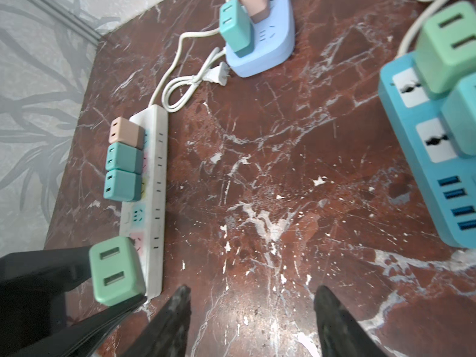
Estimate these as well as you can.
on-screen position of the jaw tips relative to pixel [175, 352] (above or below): above
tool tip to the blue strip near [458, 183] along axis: 2.9 inches
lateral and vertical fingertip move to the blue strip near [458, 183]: 6.3 inches right / 0.6 inches up
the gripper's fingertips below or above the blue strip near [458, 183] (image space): below
